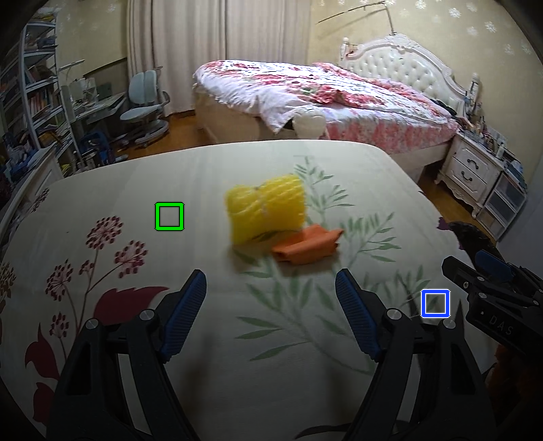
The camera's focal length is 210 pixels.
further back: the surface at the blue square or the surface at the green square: the surface at the green square
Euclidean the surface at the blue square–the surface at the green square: 28.0 cm
